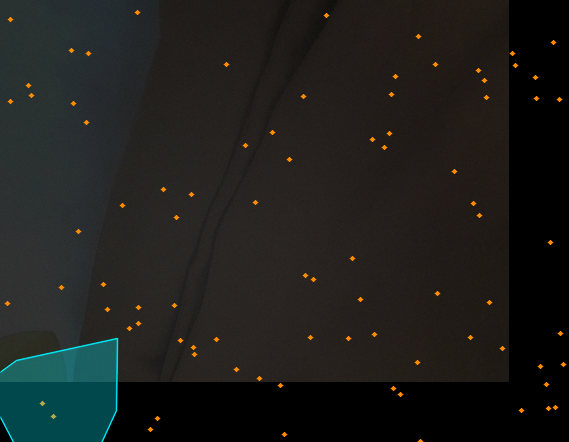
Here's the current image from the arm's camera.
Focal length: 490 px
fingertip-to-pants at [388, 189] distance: 15.2 cm
